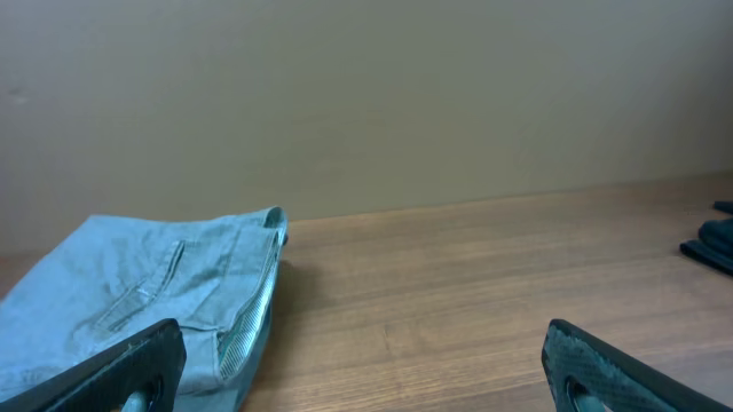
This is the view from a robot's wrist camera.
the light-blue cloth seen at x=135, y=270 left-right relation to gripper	Left
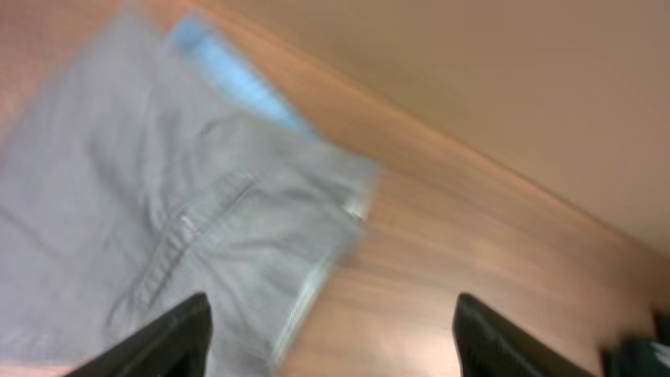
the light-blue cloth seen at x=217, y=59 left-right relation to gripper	Left
